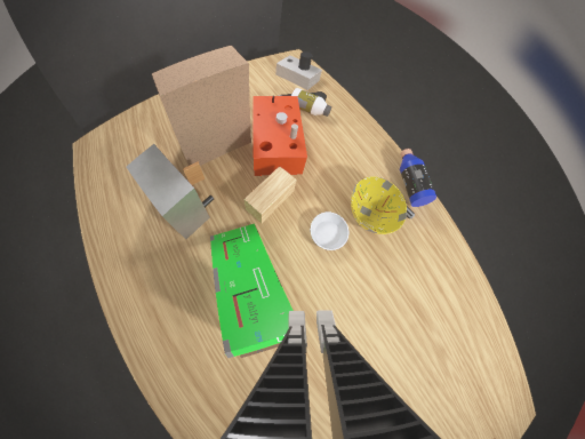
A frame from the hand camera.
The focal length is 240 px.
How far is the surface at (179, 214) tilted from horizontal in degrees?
90
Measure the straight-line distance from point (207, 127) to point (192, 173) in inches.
4
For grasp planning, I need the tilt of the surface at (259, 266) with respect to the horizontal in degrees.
41
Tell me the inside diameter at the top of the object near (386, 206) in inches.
5
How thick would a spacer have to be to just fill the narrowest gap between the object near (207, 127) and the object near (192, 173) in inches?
1
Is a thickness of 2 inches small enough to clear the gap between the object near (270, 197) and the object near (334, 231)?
yep
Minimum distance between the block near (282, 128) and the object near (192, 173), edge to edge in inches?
4
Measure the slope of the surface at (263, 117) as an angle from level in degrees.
0
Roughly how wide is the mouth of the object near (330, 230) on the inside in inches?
3
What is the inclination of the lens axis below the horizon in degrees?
68
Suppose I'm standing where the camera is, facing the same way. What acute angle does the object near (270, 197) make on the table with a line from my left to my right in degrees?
50
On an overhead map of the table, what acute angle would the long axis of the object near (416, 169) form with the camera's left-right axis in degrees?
82
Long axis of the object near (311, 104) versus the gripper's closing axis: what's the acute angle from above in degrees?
27
